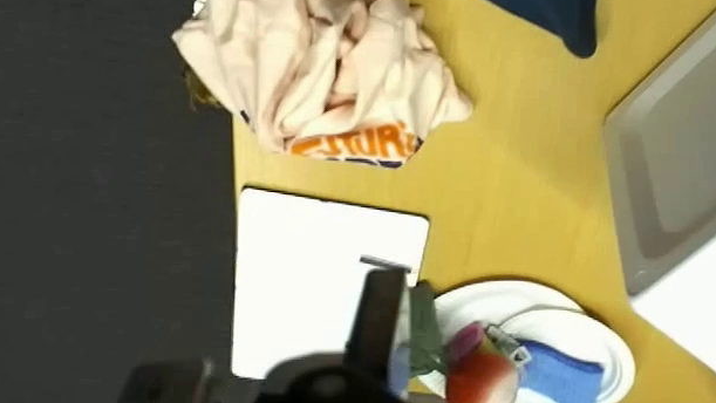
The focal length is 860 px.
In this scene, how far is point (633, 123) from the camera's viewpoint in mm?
726

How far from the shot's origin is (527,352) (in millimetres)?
1002

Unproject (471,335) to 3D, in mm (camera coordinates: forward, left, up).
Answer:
(1018, -136, -161)

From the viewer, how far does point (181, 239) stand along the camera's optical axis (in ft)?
6.876

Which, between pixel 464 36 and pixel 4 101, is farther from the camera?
pixel 4 101

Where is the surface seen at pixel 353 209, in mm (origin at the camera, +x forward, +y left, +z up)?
(929, 3, -8)

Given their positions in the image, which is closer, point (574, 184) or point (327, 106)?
point (327, 106)

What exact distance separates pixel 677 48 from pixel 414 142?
254 mm

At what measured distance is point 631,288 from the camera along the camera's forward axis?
1.894 ft

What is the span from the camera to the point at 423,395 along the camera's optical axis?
42.69 inches

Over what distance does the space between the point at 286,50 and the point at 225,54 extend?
0.054m

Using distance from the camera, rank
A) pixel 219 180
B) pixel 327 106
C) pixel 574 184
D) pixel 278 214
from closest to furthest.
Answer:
pixel 327 106 < pixel 574 184 < pixel 278 214 < pixel 219 180

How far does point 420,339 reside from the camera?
984 millimetres

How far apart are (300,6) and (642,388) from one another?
65.5cm

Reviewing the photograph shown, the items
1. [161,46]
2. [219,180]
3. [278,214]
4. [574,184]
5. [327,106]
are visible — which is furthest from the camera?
[219,180]

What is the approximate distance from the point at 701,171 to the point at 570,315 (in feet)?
1.354

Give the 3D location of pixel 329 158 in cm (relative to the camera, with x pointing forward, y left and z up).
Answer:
(80.8, 2.4, 3.9)

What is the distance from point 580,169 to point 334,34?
0.964 ft

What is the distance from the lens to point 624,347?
99.1 cm

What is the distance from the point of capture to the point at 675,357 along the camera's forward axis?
3.310ft

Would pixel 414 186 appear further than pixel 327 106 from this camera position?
Yes

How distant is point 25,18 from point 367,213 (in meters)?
1.119

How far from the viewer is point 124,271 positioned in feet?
7.136
